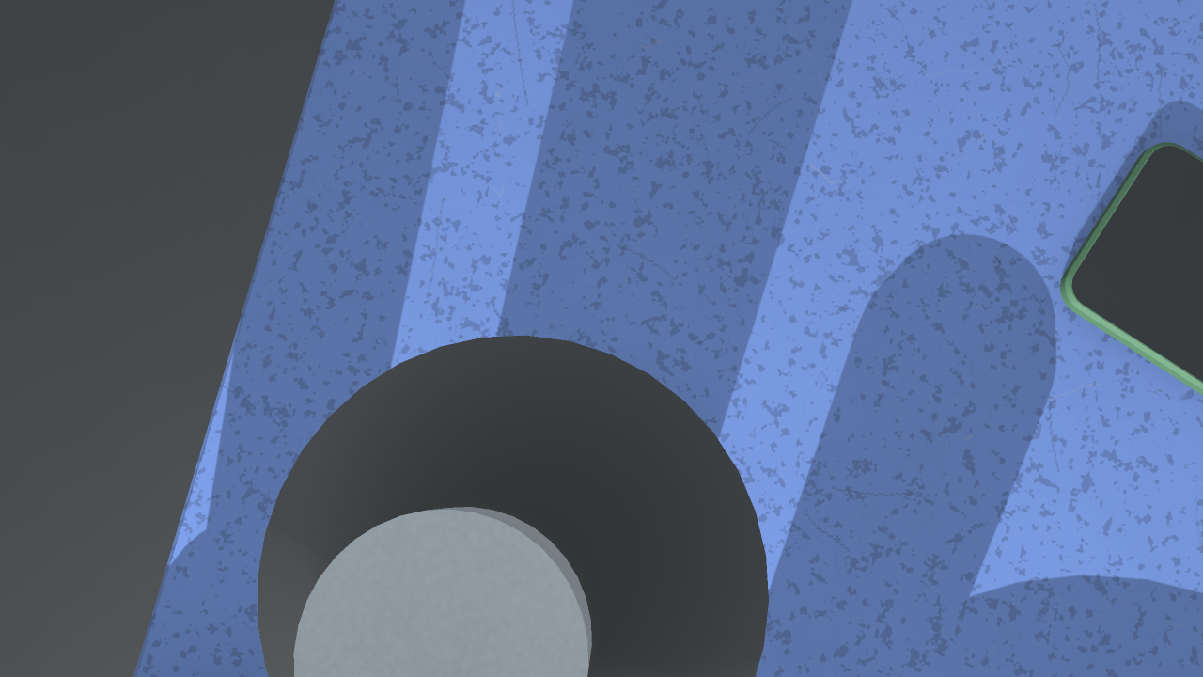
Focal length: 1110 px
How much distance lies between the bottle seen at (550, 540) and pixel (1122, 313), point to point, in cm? 35.7 cm
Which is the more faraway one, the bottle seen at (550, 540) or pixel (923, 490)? pixel (923, 490)
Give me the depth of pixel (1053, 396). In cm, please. 42.5 cm
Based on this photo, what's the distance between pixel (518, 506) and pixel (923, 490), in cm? 31.4 cm
